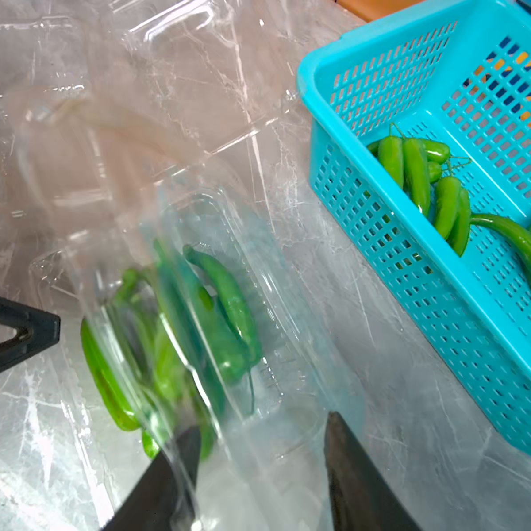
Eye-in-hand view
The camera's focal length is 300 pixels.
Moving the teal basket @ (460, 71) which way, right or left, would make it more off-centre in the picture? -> right
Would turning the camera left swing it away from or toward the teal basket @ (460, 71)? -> away from
